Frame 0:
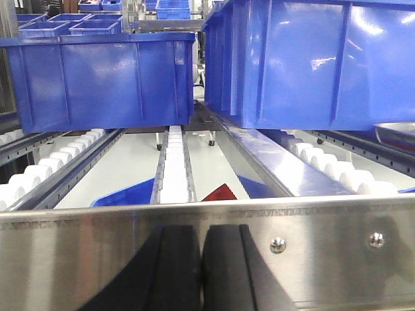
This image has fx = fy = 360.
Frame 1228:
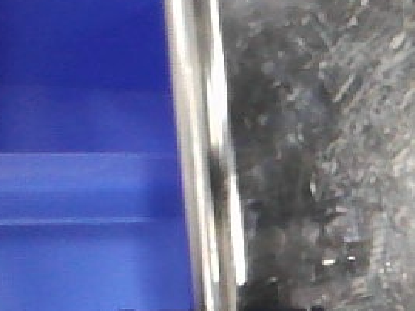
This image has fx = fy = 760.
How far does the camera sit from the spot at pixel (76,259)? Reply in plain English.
Maybe 9.9 inches.
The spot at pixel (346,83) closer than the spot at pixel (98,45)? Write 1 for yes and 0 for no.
1
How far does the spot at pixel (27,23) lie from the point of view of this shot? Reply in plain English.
Looks like 20.3 inches.
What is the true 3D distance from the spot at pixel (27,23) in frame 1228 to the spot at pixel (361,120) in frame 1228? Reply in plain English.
Straight line: 15.9 inches.
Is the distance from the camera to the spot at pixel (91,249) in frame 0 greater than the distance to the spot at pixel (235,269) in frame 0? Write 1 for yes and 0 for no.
1
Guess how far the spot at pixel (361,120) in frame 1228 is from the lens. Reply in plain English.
Its depth is about 6.0 inches.
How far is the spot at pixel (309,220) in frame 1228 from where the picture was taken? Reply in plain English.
That's 5.9 inches.
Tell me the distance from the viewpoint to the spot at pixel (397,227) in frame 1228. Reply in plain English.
It's 6.0 inches away.
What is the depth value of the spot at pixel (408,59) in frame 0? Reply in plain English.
Depth: 18.8 inches.
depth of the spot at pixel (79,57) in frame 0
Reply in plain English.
It's about 24.6 inches away.
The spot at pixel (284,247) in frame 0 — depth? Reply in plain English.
7.8 inches or so.
